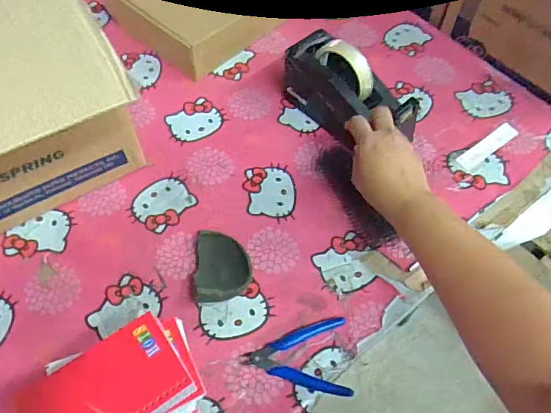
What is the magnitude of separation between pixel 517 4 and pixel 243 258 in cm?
54.7

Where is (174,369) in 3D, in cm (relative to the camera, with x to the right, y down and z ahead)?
(-8.9, 14.4, 40.5)

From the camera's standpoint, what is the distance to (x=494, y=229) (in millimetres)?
594

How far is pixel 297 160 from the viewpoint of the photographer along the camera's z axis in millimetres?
653

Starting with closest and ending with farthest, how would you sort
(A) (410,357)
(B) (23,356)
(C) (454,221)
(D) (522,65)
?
1. (C) (454,221)
2. (B) (23,356)
3. (D) (522,65)
4. (A) (410,357)

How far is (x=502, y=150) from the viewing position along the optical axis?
65.6cm

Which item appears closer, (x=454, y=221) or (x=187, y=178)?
(x=454, y=221)

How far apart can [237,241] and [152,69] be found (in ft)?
1.151

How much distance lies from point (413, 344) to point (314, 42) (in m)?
0.891

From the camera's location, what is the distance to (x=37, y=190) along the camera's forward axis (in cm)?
56.8

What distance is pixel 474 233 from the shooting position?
42.3 cm

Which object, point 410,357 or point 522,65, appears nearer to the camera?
point 522,65

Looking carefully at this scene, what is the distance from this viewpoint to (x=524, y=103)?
68.6cm

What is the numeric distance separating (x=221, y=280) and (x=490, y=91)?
20.11 inches

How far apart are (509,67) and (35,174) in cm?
69.6

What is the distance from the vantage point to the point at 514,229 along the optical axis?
1067mm

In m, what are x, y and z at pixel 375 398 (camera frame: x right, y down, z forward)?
(0.249, 0.478, 1.133)

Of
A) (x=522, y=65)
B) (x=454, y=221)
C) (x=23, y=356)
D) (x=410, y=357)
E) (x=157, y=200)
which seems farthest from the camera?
(x=410, y=357)

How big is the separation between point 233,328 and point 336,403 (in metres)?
0.766

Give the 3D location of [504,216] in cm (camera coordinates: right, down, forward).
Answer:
(30.6, 1.3, 60.5)

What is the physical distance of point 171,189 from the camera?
24.74 inches

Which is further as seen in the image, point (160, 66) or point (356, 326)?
point (160, 66)

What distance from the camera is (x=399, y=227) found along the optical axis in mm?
456
